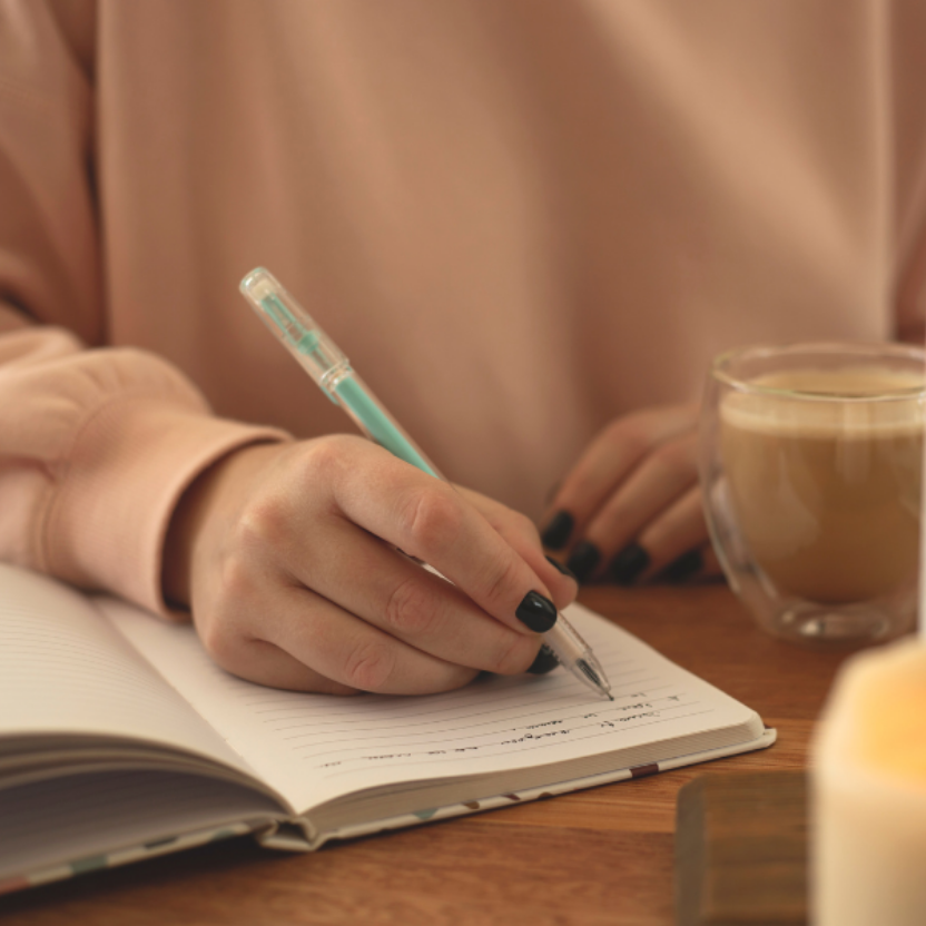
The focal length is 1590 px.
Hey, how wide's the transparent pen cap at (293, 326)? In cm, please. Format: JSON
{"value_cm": 1.0}
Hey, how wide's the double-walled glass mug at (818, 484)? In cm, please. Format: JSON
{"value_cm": 7.8}
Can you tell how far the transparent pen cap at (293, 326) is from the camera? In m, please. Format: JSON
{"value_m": 0.415}
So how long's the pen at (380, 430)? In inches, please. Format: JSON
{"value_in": 5.7}
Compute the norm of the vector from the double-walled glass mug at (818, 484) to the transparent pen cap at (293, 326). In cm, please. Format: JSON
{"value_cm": 14.2}
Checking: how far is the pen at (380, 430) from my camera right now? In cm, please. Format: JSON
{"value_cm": 41.7}
